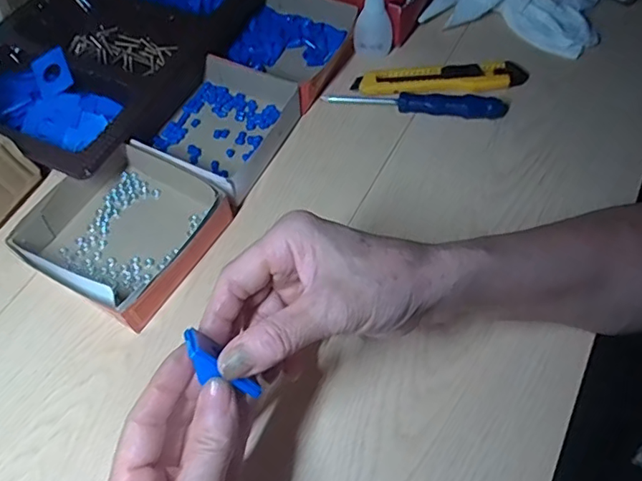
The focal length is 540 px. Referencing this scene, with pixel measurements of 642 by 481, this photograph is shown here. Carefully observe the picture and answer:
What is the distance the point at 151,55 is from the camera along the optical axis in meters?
0.53

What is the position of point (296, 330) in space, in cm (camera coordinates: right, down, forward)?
(-1.2, 4.5, 26.7)

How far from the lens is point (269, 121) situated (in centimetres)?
48.3

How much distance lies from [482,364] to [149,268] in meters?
0.25

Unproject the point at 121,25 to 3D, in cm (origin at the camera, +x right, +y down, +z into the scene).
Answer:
(-20.1, -21.6, 54.0)

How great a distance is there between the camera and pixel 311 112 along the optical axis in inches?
19.16

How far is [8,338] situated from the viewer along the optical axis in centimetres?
38.3

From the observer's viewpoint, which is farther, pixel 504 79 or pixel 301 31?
pixel 301 31

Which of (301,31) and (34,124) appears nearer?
(34,124)

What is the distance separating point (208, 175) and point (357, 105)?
155 millimetres

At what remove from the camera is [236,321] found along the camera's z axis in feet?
1.01

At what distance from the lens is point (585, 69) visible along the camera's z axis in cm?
50.8

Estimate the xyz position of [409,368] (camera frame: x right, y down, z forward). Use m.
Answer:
(0.061, 0.088, 0.368)

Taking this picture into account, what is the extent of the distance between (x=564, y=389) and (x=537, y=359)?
0.03 meters

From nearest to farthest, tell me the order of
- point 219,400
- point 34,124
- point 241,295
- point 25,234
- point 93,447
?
1. point 219,400
2. point 241,295
3. point 93,447
4. point 25,234
5. point 34,124

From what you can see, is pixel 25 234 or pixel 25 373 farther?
pixel 25 234

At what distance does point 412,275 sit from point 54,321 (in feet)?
0.87

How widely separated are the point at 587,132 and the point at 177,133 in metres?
0.37

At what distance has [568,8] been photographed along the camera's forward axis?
53.1cm

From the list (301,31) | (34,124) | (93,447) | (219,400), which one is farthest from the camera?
(301,31)

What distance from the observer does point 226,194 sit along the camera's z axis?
1.350 ft

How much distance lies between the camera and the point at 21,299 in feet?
1.30

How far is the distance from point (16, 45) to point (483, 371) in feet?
1.61
